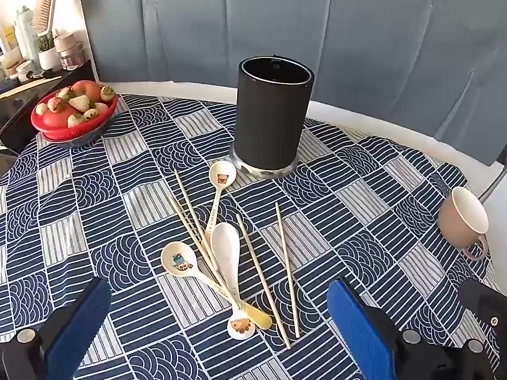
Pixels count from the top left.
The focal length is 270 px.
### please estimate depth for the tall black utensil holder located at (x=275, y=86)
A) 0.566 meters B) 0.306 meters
B

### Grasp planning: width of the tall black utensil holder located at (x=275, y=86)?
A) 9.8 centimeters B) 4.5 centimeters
A

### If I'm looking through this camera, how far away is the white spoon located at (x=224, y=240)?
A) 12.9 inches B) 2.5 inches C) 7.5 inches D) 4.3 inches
A

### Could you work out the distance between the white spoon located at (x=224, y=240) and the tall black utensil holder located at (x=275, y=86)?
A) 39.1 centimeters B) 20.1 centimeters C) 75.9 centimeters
B

